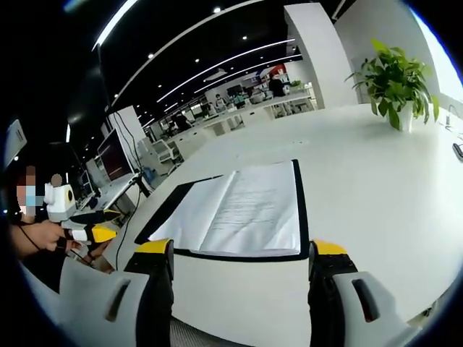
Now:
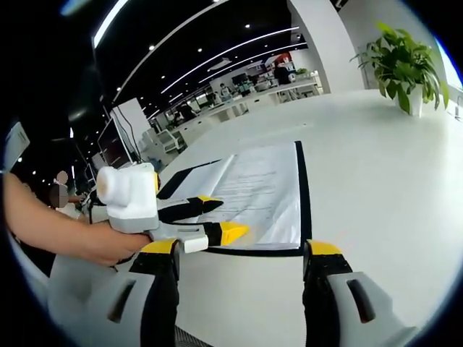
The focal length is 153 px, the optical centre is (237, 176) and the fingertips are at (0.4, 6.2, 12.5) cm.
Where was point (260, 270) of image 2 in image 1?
[266, 272]
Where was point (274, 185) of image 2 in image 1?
[275, 201]
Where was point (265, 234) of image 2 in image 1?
[270, 241]
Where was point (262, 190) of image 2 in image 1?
[265, 205]
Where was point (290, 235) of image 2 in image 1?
[292, 242]
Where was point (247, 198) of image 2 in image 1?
[251, 212]
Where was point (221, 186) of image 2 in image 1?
[226, 200]
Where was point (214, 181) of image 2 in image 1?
[219, 196]
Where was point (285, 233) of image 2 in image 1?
[288, 241]
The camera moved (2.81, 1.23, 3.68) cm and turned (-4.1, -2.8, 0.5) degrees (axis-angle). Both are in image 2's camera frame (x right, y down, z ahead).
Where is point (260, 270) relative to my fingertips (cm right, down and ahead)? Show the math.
Same point in image 1: (266, 272)
Lens distortion: too large to triangulate
Depth: about 16.3 cm
Right of the camera: about 2.8 cm
Down from the camera: about 11.7 cm
From the fingertips = (right, down, depth) - fingertips = (2.8, 11.7, 16.3) - (0.4, 6.2, 12.5) = (2.4, 5.5, 3.8) cm
Between the fingers? no
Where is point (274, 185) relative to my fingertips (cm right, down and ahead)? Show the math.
Same point in image 1: (275, 201)
Lens distortion: small
Without the rotation = (275, 201) rotated by (4.1, 2.8, -0.5) degrees = (283, 190)
Parallax in x = 283 - 274 = 9 px, too small to triangulate
Depth: about 27.3 cm
Right of the camera = (x - centre x) * depth / focal length = (274 - 237) * 27.3 / 153 = 6.6 cm
Down from the camera = (y - centre y) * depth / focal length = (185 - 176) * 27.3 / 153 = 1.6 cm
From the fingertips = (right, down, depth) - fingertips = (6.6, 1.6, 27.3) - (0.4, 6.2, 12.5) = (6.2, -4.6, 14.8) cm
Between the fingers? no
